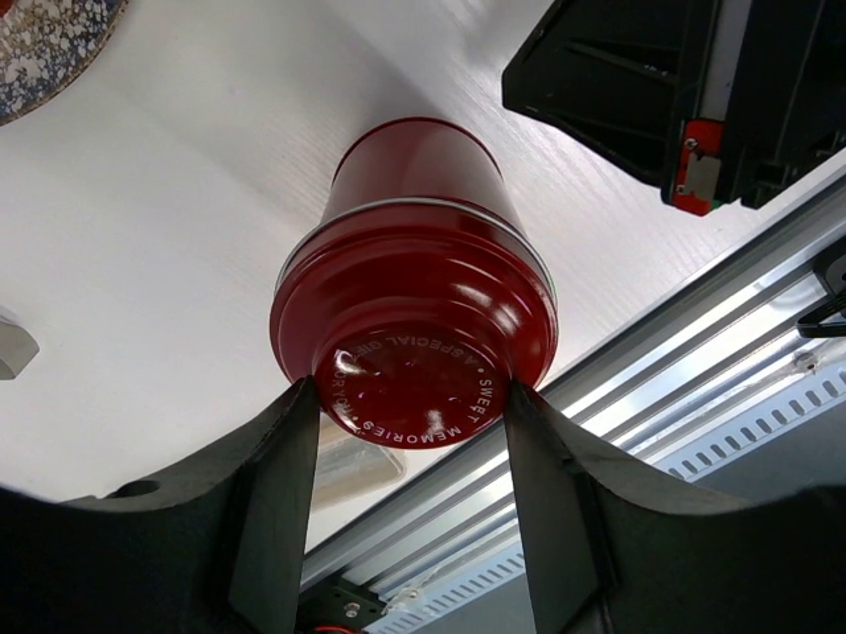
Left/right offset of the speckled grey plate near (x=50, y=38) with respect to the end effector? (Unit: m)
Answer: left 0.145 metres
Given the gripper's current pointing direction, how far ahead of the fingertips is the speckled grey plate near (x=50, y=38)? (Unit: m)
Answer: 0.131 metres
